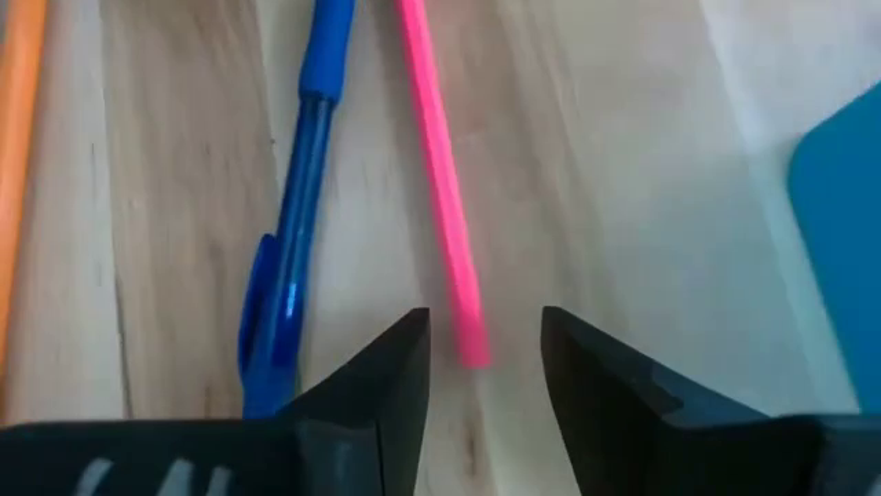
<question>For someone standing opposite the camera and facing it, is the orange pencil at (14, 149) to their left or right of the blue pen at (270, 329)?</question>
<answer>Right</answer>
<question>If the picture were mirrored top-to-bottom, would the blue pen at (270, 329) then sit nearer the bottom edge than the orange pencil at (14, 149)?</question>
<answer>No</answer>
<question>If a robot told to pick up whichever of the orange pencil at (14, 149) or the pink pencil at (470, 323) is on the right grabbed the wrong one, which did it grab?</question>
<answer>The orange pencil</answer>
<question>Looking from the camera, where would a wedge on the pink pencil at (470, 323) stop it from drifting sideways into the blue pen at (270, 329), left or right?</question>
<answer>Left</answer>
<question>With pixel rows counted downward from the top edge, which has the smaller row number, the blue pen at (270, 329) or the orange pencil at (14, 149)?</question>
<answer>The orange pencil</answer>
